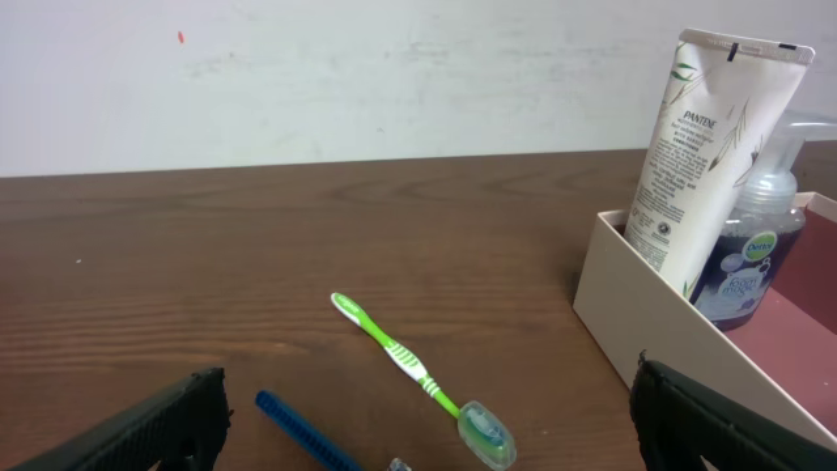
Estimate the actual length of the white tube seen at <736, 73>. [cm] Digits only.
12.3
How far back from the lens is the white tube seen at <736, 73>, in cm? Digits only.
20.7
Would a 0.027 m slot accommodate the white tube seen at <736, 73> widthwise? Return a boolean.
false
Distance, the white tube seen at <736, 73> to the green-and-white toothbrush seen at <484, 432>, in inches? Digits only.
8.9
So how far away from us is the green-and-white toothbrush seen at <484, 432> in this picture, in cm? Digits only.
23.6
